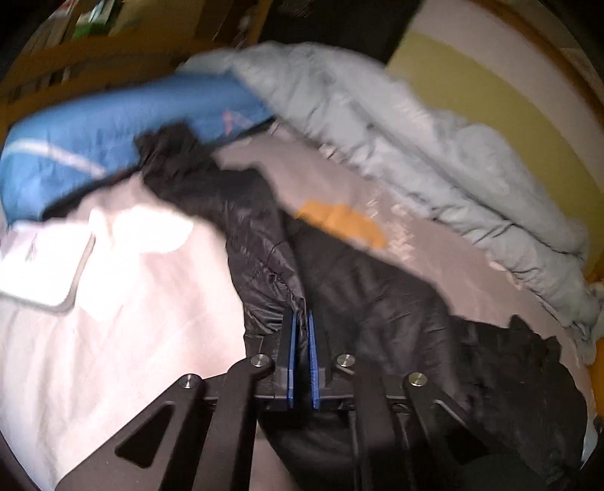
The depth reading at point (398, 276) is 0.186 meters.
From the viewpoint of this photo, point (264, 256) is 0.140 meters away.
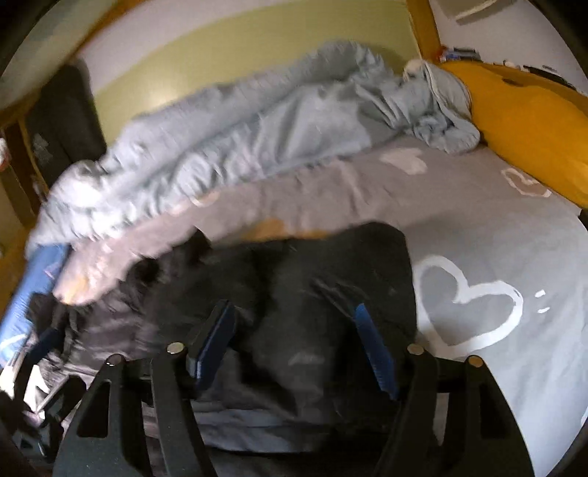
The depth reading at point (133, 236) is 0.497 meters.
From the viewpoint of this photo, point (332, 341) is 0.148 meters away.
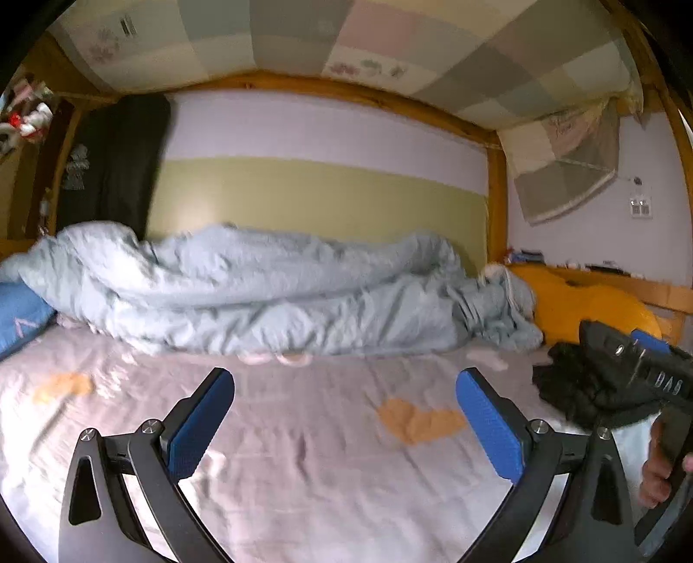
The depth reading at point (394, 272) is 0.696 meters.
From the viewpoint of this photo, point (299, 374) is 0.463 meters away.
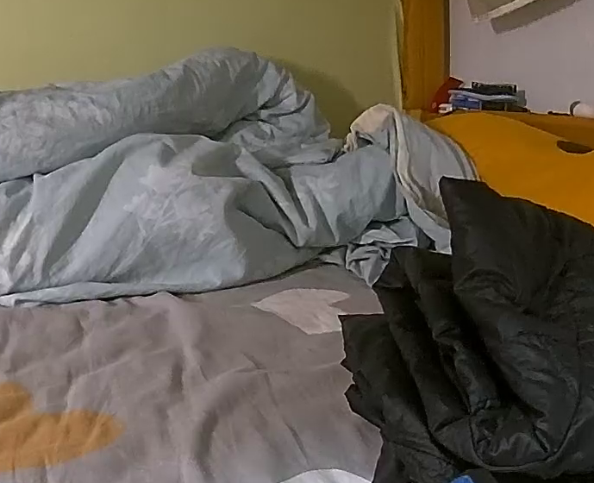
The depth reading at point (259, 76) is 0.880 meters.
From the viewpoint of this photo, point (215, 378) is 0.383 meters away.
